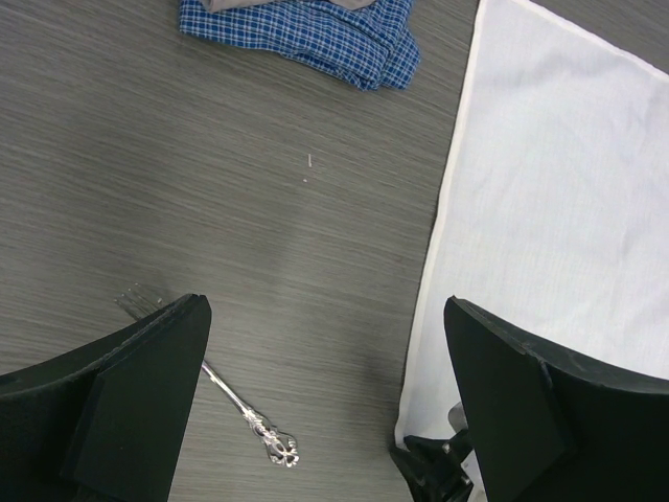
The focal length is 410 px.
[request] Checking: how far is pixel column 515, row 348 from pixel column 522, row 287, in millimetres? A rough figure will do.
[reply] 363
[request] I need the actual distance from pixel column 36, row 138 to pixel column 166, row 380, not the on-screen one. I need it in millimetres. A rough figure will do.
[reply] 269
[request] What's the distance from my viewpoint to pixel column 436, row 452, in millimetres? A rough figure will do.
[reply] 320
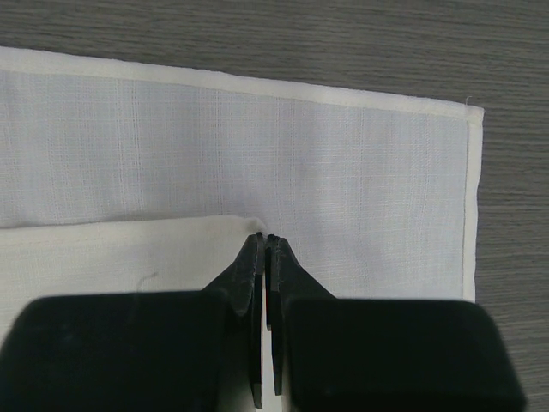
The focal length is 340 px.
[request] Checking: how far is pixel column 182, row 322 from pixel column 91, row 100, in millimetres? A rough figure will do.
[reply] 152
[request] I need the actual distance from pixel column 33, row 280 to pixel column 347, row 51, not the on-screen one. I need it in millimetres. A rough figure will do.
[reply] 191
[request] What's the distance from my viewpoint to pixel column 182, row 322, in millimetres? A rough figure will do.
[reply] 33
